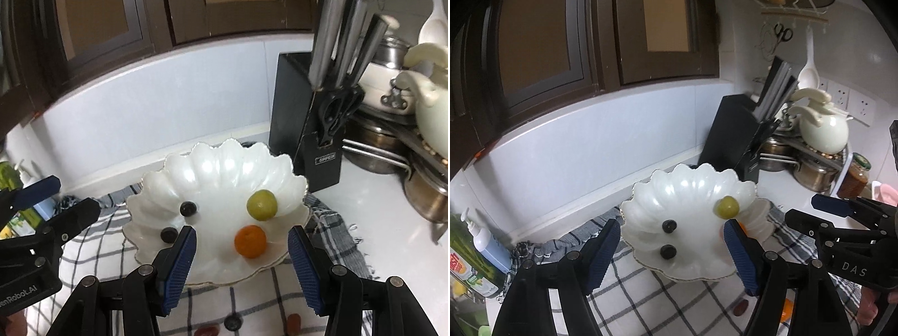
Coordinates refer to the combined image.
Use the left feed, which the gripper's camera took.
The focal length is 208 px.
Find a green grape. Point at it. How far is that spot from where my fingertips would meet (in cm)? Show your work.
Where the fingertips would meet: at (243, 231), depth ≈ 12.9 cm
Green grape: at (261, 205), depth ≈ 29.9 cm
Ahead = object depth - fingertip depth = 29.9 - 12.9 = 17.0 cm
Right of the fingertips ≈ 2.7 cm
Down from the fingertips ≈ 0.9 cm
Distance = sqrt(ahead^2 + right^2 + down^2) = sqrt(17.0^2 + 2.7^2 + 0.9^2) = 17.2 cm
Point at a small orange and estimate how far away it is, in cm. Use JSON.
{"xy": [250, 241], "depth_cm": 26.2}
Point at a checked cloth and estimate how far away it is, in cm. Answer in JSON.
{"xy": [266, 295], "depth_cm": 23.6}
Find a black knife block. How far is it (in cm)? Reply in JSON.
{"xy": [309, 124], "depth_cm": 27.9}
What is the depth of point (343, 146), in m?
0.346
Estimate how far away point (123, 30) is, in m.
0.355
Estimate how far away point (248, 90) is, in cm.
41.1
